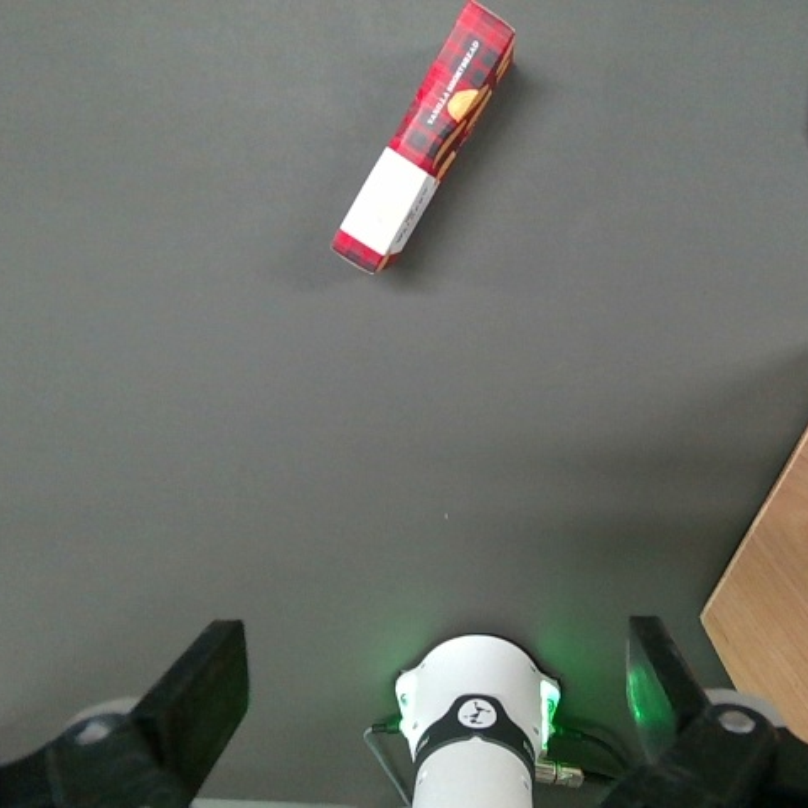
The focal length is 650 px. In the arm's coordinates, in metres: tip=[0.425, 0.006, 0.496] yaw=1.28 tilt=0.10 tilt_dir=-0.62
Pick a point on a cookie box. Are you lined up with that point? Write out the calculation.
Cookie box: at (428, 137)
Going straight down, the gripper lands at: (482, 335)
Error right in the picture ~ -0.038 m
Error up in the picture ~ 0.167 m
Picture right, in the arm's axes = (cos(yaw), sin(yaw)) = (cos(1.28), sin(1.28)) = (0.287, 0.958)
Picture up, in the arm's axes = (-sin(yaw), cos(yaw)) = (-0.958, 0.287)
Move = error right * picture right + error up * picture up = -0.038 * (0.287, 0.958) + 0.167 * (-0.958, 0.287) = (-0.171, 0.012) m
Target = tip + move = (0.425, 0.006) + (-0.171, 0.012) = (0.254, 0.018) m
Distance to move = sqrt((-0.171)**2 + 0.012**2) = 0.171 m
Lined up (within 0.02 m)? 0.171 >= 0.02, so no
